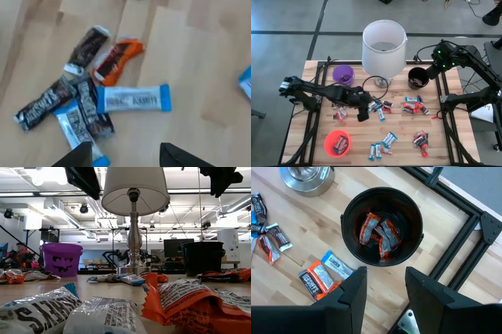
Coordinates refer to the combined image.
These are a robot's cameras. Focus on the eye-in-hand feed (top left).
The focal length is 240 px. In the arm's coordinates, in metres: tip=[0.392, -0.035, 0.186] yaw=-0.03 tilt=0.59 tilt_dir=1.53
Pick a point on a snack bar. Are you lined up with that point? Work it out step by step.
Snack bar: at (88, 101)
Going straight down, the gripper lands at: (113, 163)
Gap right in the image ≈ -0.031 m
Gap up in the image ≈ 0.074 m
Image right, in the arm's axes = (cos(yaw), sin(yaw)) = (cos(-0.03), sin(-0.03)) = (1.000, -0.030)
Image up, in the arm's axes = (-sin(yaw), cos(yaw)) = (0.030, 1.000)
Move = gap right × image right + gap up × image up = -0.031 × (1.000, -0.030) + 0.074 × (0.030, 1.000) = (-0.029, 0.075) m
New position = tip + move = (0.392, -0.035) + (-0.029, 0.075) = (0.363, 0.040) m
Length of the move = √((-0.029)² + 0.075²) = 0.080 m
Lined up (within 0.02 m)? 0.080 ≥ 0.02, so no
